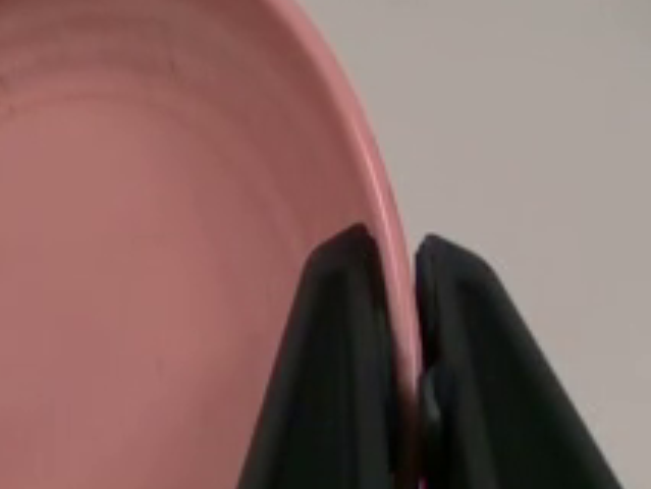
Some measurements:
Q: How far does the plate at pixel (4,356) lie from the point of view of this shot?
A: 17.4 centimeters from the camera.
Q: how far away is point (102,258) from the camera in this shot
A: Roughly 16.8 centimeters.
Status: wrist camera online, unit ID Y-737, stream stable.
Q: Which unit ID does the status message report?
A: Y-737
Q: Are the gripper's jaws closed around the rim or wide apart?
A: Closed around the rim
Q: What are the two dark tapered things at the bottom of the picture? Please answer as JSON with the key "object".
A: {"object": "gripper fingers"}
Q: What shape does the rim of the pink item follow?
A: The rim follows a smooth, rounded curve.
